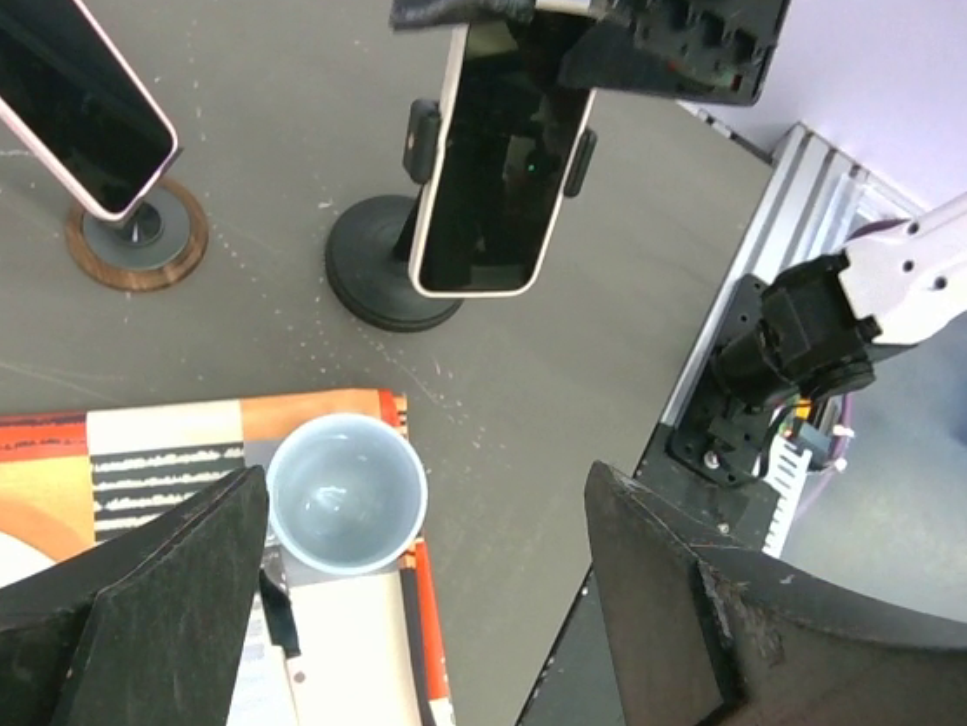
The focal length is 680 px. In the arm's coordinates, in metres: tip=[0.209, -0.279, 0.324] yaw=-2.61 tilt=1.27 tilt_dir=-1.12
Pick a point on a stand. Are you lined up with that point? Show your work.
Stand: pixel (150, 251)
Where the gripper would land, going straight down: (317, 605)
Gap right in the image ~ -0.130 m
Gap up in the image ~ 0.230 m
Image right, in the arm's axes = (cos(yaw), sin(yaw)) = (cos(-2.61), sin(-2.61)) = (-0.862, -0.507)
Image up, in the arm's axes = (-sin(yaw), cos(yaw)) = (0.507, -0.862)
Move = gap right * image right + gap up * image up = -0.130 * (-0.862, -0.507) + 0.230 * (0.507, -0.862) = (0.229, -0.132) m
New position = tip + move = (0.209, -0.279) + (0.229, -0.132) = (0.438, -0.411) m
Distance to move = sqrt(0.229**2 + (-0.132)**2) = 0.264 m
Lined up (within 0.02 m)? 0.264 >= 0.02, so no
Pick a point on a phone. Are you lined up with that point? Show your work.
Phone: pixel (21, 39)
Where the gripper would land, going straight down: (317, 605)
Gap right in the image ~ -0.175 m
Gap up in the image ~ 0.253 m
Image right, in the arm's axes = (cos(yaw), sin(yaw)) = (cos(-2.61), sin(-2.61)) = (-0.862, -0.507)
Image up, in the arm's axes = (-sin(yaw), cos(yaw)) = (0.507, -0.862)
Move = gap right * image right + gap up * image up = -0.175 * (-0.862, -0.507) + 0.253 * (0.507, -0.862) = (0.279, -0.129) m
New position = tip + move = (0.209, -0.279) + (0.279, -0.129) = (0.488, -0.408) m
Distance to move = sqrt(0.279**2 + (-0.129)**2) = 0.307 m
Lined up (within 0.02 m)? 0.307 >= 0.02, so no
